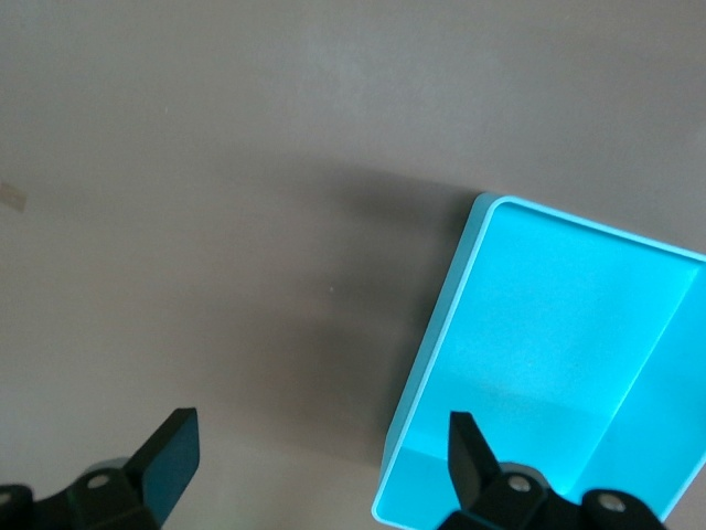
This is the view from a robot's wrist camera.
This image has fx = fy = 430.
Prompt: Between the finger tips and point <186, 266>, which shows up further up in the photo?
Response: point <186, 266>

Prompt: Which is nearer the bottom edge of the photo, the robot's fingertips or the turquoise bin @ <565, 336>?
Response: the robot's fingertips

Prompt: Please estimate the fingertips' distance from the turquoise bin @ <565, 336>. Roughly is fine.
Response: 14 inches

